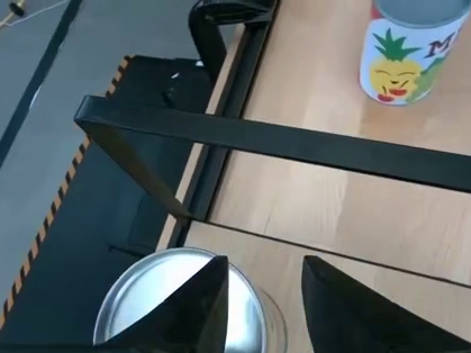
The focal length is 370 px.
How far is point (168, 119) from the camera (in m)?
0.122
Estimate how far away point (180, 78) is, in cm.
77.3
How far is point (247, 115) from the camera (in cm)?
32.5
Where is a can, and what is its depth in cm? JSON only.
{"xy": [415, 26], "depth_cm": 22.8}
